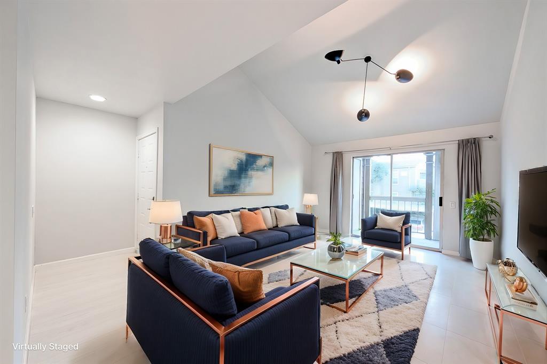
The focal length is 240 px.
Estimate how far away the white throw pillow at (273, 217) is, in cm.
459.8
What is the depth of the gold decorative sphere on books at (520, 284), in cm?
190.1
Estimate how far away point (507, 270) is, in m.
2.209
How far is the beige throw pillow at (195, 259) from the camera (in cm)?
158.5
